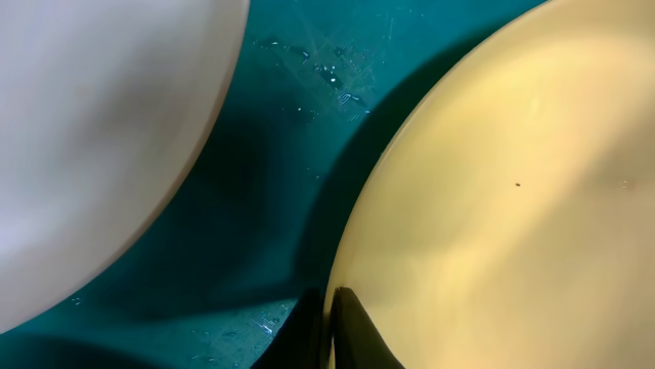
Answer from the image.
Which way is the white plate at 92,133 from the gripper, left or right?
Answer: left
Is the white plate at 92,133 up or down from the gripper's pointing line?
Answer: up
